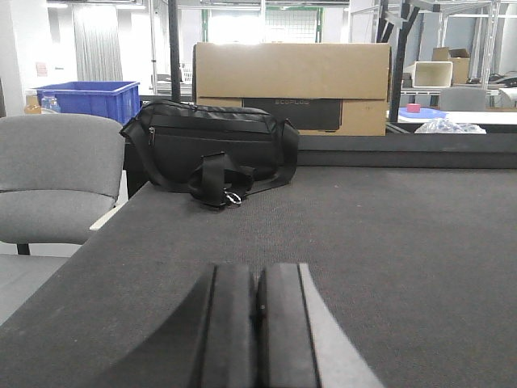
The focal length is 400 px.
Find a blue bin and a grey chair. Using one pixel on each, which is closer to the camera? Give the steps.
Blue bin: at (77, 99), depth ≈ 148.5 cm
Grey chair: at (56, 173), depth ≈ 121.7 cm
Comparison: 121.7 < 148.5
Closer to the camera: grey chair
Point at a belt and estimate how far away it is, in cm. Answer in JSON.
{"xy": [213, 179], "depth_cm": 67.0}
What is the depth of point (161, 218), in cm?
64.2
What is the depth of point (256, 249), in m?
0.534
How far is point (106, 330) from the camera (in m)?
0.373
